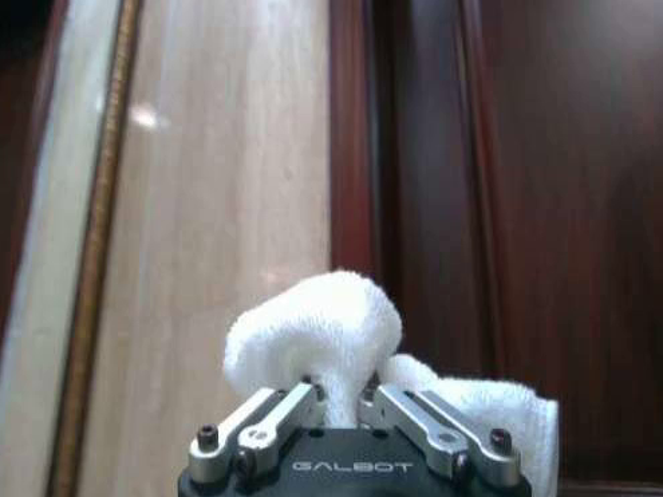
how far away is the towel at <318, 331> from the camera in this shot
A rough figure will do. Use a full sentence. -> The camera sees the towel at <318, 331> at a depth of 187 mm.
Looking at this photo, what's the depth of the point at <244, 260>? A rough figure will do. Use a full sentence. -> From the viewpoint of this photo, the point at <244, 260> is 724 mm away.
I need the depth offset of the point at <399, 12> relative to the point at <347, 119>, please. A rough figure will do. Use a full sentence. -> From the viewpoint, the point at <399, 12> is farther than the point at <347, 119> by approximately 153 mm.
